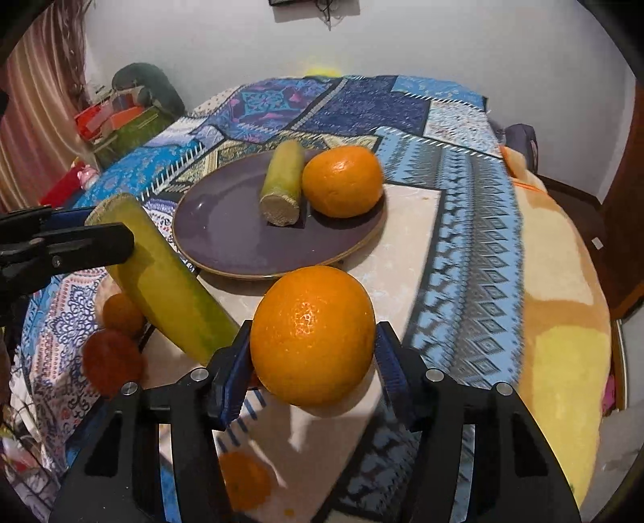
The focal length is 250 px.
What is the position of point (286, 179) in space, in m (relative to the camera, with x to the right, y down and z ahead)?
(-0.023, -0.072, 0.197)

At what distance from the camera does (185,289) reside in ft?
0.375

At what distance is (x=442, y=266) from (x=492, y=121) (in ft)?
1.837

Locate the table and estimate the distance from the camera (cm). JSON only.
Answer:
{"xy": [410, 258], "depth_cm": 17.7}

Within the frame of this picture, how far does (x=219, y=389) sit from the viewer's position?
0.069m

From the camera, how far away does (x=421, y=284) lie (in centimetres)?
16.2

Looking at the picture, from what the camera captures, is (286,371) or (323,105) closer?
(286,371)

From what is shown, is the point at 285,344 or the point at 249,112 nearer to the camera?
the point at 285,344

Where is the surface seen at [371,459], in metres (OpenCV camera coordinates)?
(0.030, 0.103, 0.101)

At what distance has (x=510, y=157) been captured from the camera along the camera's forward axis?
266mm

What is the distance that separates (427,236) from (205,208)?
0.678 feet

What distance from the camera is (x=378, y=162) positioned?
0.592 feet

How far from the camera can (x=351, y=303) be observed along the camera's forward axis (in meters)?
0.092

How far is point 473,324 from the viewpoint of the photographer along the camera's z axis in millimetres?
137

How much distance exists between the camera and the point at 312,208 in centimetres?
21.7

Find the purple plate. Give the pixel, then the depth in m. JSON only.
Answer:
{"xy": [225, 241], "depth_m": 0.201}

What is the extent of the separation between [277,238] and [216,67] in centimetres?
145.6

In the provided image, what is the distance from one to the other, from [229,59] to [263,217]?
1382 mm

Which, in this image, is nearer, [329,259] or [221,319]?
[221,319]
